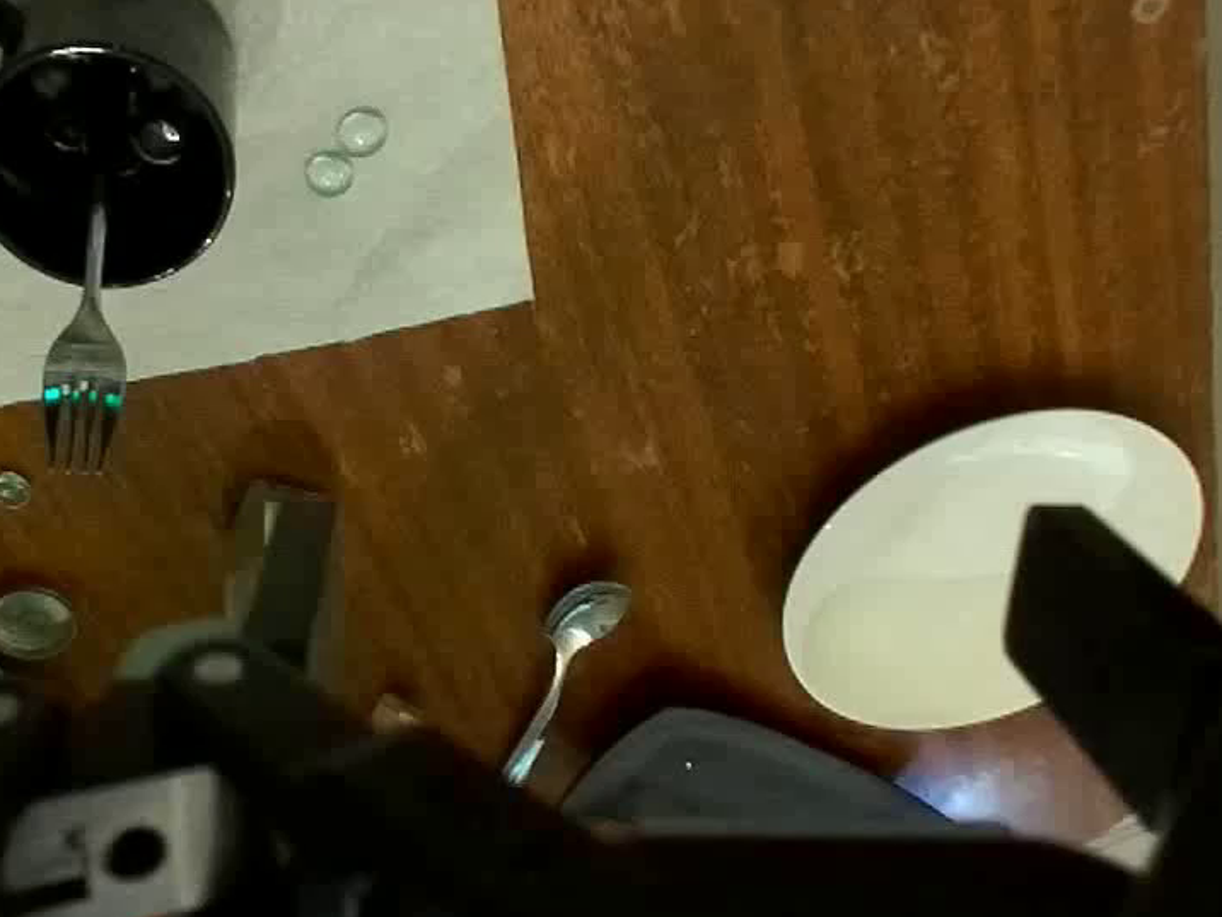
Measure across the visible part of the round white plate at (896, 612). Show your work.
Real size ≈ 21.5 cm
Edges: (822, 703), (1145, 425)
Apparent size = √((1145 − 822)² + (703 − 425)²) = 426 px
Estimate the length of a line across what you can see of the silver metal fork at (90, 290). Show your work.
Real size ≈ 9.4 cm
Edges: (77, 469), (98, 190)
Apparent size = √((98 − 77)² + (469 − 190)²) = 280 px
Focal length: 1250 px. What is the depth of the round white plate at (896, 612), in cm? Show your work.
Distance = focal length × real size / apparent size = 1250 × 21.5 / 426 = 63.1 cm
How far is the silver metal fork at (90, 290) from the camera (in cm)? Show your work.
Distance = focal length × real size / apparent size = 1250 × 9.4 / 280 = 42.0 cm
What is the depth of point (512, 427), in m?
0.583
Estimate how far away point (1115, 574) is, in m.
0.137
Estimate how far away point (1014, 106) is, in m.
0.521
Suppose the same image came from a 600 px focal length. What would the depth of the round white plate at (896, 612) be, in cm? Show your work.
Distance = focal length × real size / apparent size = 600 × 21.5 / 426 = 30.3 cm
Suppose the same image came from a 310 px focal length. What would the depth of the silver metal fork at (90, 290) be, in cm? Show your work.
Distance = focal length × real size / apparent size = 310 × 9.4 / 280 = 10.4 cm
